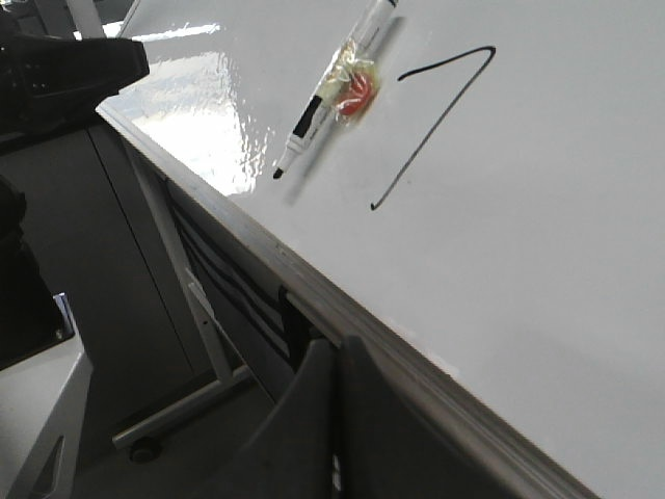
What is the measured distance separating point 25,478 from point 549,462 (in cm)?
38.7

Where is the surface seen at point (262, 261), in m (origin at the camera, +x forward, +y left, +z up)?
(0.335, 0.049, -0.015)

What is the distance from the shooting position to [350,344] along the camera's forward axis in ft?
0.351

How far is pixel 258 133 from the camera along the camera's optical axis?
0.408 meters

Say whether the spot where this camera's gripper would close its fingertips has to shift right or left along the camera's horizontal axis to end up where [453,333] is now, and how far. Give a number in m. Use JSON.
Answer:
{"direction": "right", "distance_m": 0.051}

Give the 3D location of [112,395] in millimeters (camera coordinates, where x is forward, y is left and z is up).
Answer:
(1166, 509, -357)

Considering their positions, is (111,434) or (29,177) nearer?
(29,177)

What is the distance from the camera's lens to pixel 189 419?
4.235 ft

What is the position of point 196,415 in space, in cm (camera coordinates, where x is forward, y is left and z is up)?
(129.8, 35.5, -44.8)

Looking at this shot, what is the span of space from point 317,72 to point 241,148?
0.297ft

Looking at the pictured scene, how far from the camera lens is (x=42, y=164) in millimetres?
885

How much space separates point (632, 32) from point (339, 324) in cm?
18.7

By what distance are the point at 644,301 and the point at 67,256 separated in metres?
1.005

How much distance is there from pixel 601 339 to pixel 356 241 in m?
0.136

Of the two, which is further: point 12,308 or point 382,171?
point 12,308

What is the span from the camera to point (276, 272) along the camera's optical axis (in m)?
0.318

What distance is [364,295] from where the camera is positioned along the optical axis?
26.7 centimetres

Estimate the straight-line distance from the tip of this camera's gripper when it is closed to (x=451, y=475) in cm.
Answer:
5.6

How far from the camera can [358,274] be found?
27.6 cm

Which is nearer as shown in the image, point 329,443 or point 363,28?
point 329,443

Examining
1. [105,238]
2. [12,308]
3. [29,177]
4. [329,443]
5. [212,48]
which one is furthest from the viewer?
[105,238]

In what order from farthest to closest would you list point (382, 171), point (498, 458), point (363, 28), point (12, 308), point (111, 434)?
point (111, 434) > point (12, 308) > point (363, 28) > point (382, 171) > point (498, 458)

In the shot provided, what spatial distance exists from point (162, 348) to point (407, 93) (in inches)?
40.46

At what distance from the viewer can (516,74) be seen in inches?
9.85

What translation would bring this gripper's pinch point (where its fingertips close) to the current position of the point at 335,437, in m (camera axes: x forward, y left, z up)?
(-0.028, 0.001, -0.003)

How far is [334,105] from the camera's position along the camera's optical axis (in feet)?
1.066

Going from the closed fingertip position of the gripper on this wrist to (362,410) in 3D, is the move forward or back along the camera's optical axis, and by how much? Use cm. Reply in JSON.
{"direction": "back", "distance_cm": 3.6}
